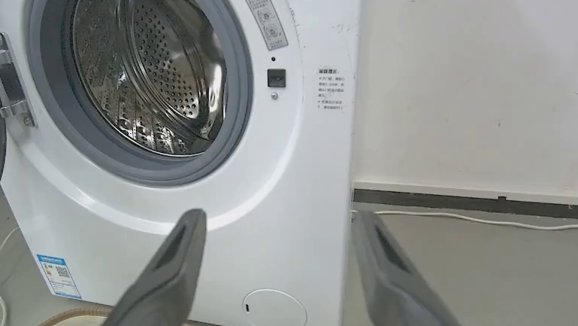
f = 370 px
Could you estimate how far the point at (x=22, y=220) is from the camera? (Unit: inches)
around 25.3 inches
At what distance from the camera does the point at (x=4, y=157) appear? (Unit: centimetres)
around 53.8 centimetres
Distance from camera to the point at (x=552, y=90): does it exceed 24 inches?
yes
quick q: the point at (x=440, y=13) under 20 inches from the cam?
no
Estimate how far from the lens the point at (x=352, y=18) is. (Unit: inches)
around 15.7 inches
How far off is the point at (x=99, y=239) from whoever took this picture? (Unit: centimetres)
around 62.3 centimetres
